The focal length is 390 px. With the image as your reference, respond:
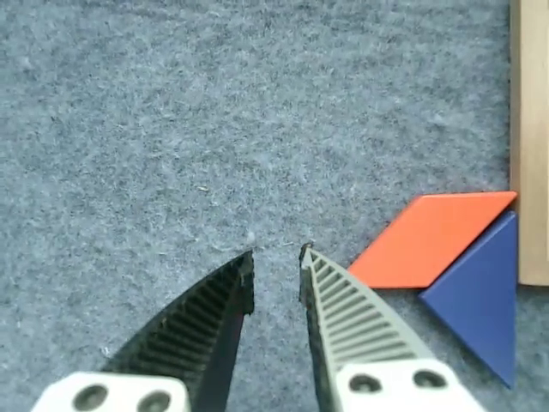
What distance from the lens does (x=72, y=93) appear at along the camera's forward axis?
173 millimetres

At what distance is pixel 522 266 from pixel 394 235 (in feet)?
0.15

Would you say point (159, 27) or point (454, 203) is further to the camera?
point (159, 27)

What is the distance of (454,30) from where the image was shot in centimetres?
15.3

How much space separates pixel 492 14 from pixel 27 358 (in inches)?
9.67

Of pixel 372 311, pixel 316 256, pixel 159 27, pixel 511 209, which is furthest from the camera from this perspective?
pixel 159 27

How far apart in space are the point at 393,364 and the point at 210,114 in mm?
123

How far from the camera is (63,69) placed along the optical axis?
6.81 inches

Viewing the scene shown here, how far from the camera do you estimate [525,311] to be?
0.493 ft

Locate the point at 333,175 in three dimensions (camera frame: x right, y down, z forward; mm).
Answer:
(24, -13, 158)

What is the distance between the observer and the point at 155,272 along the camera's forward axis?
168 mm

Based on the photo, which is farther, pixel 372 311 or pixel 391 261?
pixel 391 261

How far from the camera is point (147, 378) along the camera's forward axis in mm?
74

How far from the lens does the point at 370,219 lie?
156 mm

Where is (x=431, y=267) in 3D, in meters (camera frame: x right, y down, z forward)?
(0.059, 0.022, 0.145)

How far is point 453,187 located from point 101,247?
150 millimetres

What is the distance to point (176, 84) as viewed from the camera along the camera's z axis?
0.548 feet

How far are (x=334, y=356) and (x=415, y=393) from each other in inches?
0.71

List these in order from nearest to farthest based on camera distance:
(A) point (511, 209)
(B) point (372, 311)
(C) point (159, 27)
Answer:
1. (B) point (372, 311)
2. (A) point (511, 209)
3. (C) point (159, 27)

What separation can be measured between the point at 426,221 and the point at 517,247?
0.03m

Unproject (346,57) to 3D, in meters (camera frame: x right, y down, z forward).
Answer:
(0.029, -0.061, 0.158)

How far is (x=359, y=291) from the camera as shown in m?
0.10

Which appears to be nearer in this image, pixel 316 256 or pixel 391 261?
pixel 316 256
